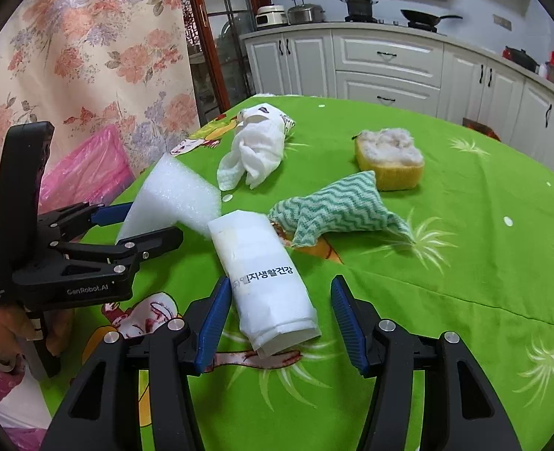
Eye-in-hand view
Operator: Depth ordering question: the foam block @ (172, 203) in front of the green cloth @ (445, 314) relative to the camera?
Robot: no
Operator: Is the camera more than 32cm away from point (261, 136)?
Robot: no
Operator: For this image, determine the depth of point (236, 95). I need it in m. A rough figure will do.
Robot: 1.91m
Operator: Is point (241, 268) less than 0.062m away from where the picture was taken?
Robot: no
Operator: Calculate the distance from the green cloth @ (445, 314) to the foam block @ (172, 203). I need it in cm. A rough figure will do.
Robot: 20cm
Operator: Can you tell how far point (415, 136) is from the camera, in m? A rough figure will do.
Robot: 0.23m
